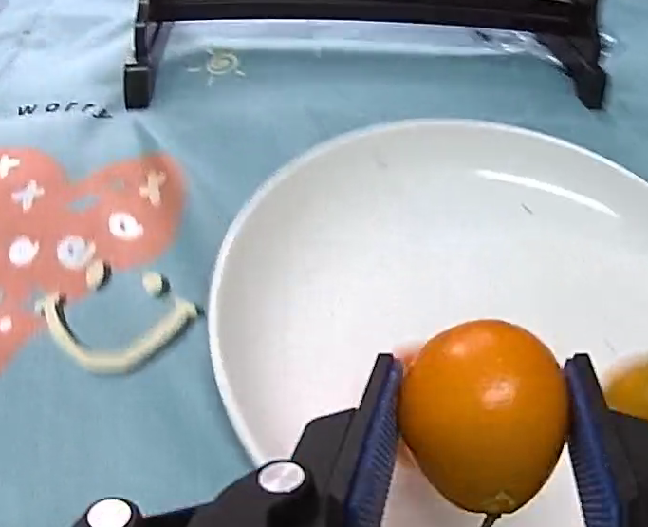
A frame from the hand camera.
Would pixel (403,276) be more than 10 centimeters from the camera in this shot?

yes

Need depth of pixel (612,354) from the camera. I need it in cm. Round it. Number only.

25

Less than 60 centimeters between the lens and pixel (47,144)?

yes

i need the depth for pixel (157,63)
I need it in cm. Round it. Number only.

39

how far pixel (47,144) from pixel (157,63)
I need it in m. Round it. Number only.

0.11

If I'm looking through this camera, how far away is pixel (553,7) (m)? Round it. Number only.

0.42

